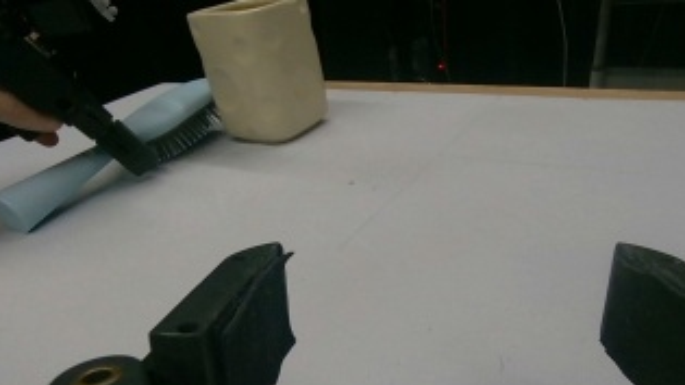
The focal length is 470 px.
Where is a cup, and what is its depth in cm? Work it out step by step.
Pixel: (253, 38)
Opposite edges: (208, 82), (319, 57)
Span in pixels = √((319 - 208)² + (82 - 57)²) = 114 px
True span ≈ 9.6 cm
Distance from the camera = focal length × true span / span in pixels = 470 × 9.6 / 114 = 39.6 cm
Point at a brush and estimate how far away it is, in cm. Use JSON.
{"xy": [177, 118], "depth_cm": 40.6}
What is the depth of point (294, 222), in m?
0.297
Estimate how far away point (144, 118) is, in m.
0.402
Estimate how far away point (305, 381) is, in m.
0.188
